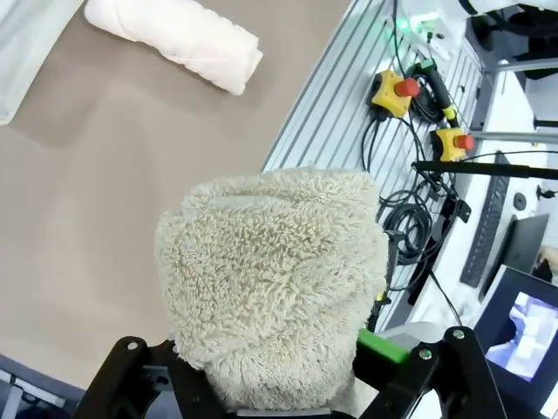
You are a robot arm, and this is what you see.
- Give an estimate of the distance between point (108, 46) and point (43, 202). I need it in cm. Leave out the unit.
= 20.0
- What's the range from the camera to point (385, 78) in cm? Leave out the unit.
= 59.0
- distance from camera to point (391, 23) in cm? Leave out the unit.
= 63.1
